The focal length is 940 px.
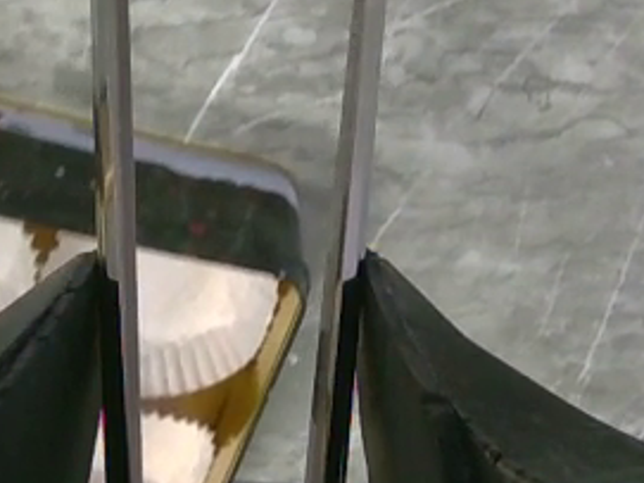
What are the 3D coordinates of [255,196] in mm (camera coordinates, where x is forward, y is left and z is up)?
(290, 21, 14)

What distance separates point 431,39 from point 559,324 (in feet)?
0.43

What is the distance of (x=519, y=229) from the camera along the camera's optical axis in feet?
1.08

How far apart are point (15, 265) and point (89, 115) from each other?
2.28 inches

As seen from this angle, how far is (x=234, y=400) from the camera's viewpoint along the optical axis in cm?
33.6

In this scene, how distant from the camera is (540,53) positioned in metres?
0.29

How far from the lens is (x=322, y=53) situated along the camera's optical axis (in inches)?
11.11

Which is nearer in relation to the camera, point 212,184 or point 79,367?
point 79,367

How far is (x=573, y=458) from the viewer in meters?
0.07

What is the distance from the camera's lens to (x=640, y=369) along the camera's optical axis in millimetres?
376

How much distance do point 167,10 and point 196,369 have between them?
5.13 inches

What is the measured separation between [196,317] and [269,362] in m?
0.05

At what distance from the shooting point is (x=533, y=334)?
36.0 cm

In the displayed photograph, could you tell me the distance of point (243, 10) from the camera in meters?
0.27

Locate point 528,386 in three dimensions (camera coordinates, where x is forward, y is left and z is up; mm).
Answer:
(94, -20, -14)

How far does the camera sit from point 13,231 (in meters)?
0.30

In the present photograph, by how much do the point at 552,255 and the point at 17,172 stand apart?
0.19 metres

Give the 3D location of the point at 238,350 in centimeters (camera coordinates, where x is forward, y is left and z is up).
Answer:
(33.0, 3.0, -3.8)
